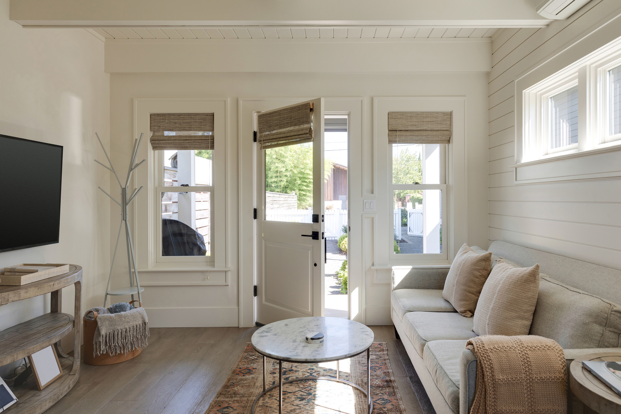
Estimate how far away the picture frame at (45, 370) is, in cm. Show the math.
Endpoints: (40, 350), (51, 382)
Physical size ≈ 21.6 cm
Size in the image = √((51 − 40)² + (382 − 350)²) = 34 px
Focal length ≈ 360 px
Distance = focal length × physical size ÷ size in the image = 360 × 21.6 ÷ 34 = 228.7 cm
